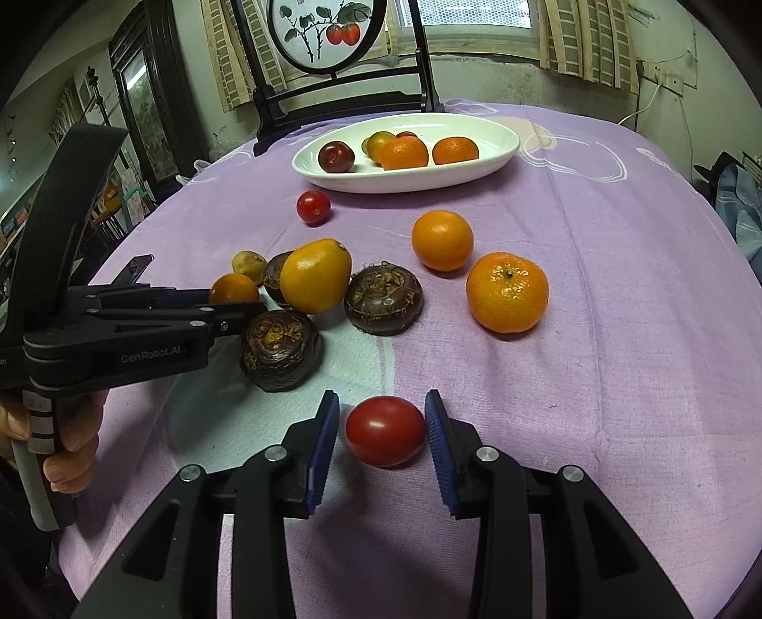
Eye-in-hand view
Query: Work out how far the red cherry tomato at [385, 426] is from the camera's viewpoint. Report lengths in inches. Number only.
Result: 4.0
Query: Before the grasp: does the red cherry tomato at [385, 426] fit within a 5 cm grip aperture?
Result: Yes
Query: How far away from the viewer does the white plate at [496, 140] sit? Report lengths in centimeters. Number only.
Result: 27.8
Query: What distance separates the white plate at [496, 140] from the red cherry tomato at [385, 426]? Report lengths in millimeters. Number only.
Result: 337
